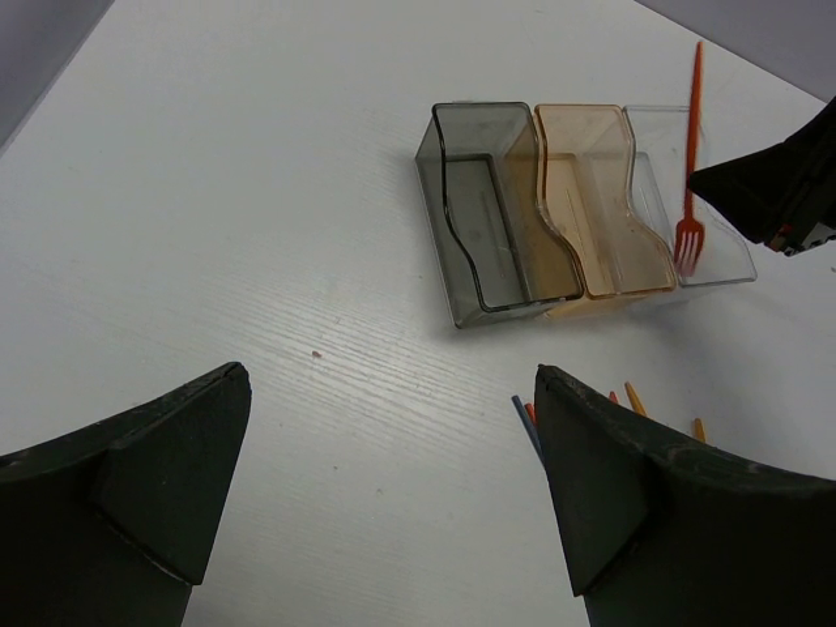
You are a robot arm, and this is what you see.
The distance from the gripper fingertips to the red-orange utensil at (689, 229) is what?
380 mm
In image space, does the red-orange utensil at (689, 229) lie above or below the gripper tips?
above
